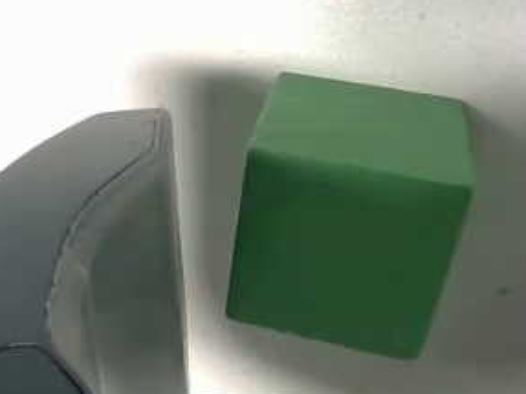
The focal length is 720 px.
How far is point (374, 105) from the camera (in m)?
0.147
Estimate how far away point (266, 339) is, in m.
0.198
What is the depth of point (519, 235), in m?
0.163
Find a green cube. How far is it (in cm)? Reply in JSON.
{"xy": [358, 186], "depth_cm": 12.5}
